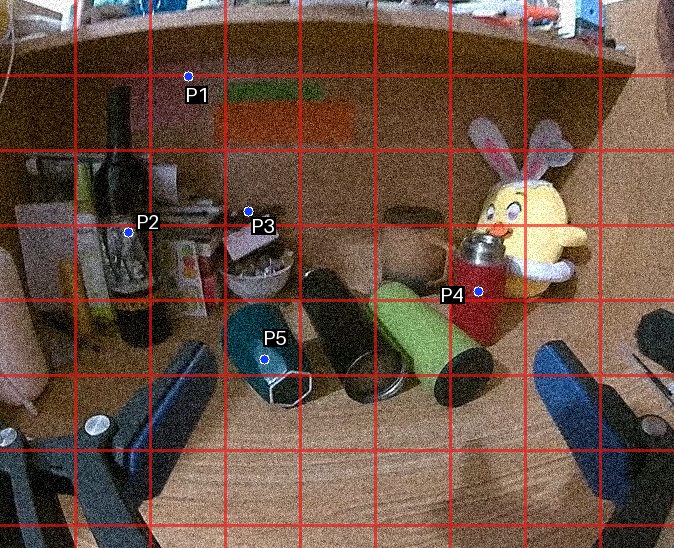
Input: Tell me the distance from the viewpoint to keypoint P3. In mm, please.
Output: Around 510 millimeters.
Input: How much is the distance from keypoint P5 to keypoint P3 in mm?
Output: Looks like 248 millimeters.
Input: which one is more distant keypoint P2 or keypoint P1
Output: Keypoint P1.
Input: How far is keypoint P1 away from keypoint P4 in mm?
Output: Looks like 488 millimeters.
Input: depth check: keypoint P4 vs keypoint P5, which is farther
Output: Keypoint P4 is the more distant one.
